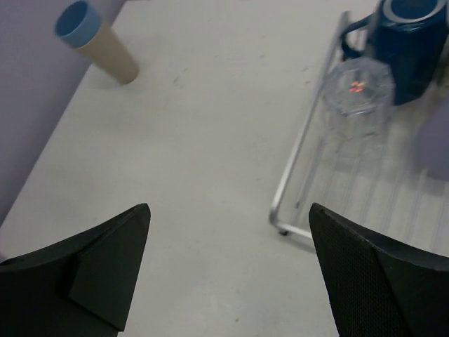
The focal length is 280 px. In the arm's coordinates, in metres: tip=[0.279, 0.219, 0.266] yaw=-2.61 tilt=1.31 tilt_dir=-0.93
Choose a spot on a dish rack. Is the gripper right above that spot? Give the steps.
Dish rack: pixel (377, 187)
Where the gripper would land: (300, 257)
Offset right in the image: about 0.108 m
Offset up in the image: about 0.083 m
Image right, in the arm's axes = (cos(yaw), sin(yaw)) = (cos(-2.61), sin(-2.61)) = (-0.862, -0.507)
Image up, in the arm's axes = (-sin(yaw), cos(yaw)) = (0.507, -0.862)
Move = offset right * image right + offset up * image up = 0.108 * (-0.862, -0.507) + 0.083 * (0.507, -0.862) = (-0.051, -0.126) m
Target = tip + move = (0.279, 0.219) + (-0.051, -0.126) = (0.228, 0.093) m
Distance to move = sqrt((-0.051)^2 + (-0.126)^2) = 0.136 m
Lined up (within 0.02 m)? 0.136 >= 0.02, so no
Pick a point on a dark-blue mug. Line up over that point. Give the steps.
Dark-blue mug: pixel (407, 29)
Where the gripper would land: (300, 257)
Offset right in the image: about 0.139 m
Offset up in the image: about 0.178 m
Image right, in the arm's axes = (cos(yaw), sin(yaw)) = (cos(-2.61), sin(-2.61)) = (-0.862, -0.507)
Image up, in the arm's axes = (-sin(yaw), cos(yaw)) = (0.507, -0.862)
Move = offset right * image right + offset up * image up = 0.139 * (-0.862, -0.507) + 0.178 * (0.507, -0.862) = (-0.030, -0.224) m
Target = tip + move = (0.279, 0.219) + (-0.030, -0.224) = (0.249, -0.005) m
Distance to move = sqrt((-0.030)^2 + (-0.224)^2) = 0.226 m
Already lined up (within 0.02 m)? 0.226 >= 0.02, so no
